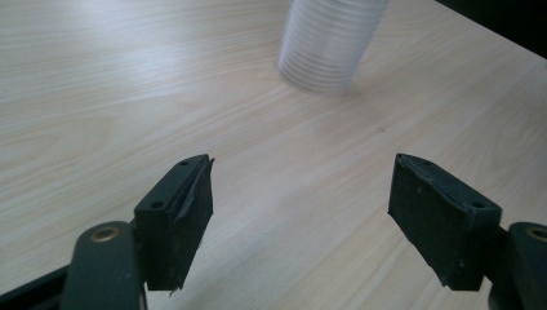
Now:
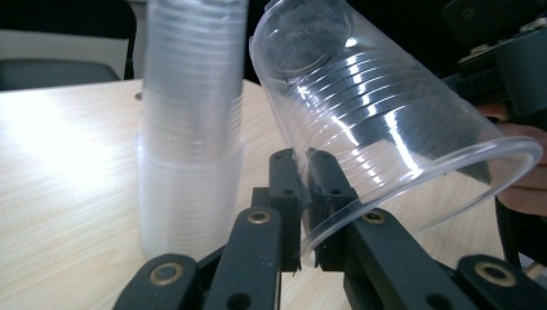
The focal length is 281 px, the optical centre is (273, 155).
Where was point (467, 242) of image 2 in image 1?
out of view
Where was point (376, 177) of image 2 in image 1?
out of view
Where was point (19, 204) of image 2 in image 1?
[175, 24]
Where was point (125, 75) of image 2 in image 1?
out of view
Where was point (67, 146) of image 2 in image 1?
out of view
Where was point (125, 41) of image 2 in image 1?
out of view
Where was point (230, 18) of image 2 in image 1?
out of view
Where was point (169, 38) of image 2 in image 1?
out of view
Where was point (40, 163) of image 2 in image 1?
out of view
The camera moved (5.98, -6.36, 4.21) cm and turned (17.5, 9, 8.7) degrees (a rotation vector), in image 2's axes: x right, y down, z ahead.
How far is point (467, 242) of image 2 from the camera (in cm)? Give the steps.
Same point in image 1: out of view, so can't triangulate
Depth by eye ≈ 29.9 cm
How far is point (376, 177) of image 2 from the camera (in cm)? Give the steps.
Same point in image 1: out of view, so can't triangulate
Depth by eye ≈ 7.8 cm
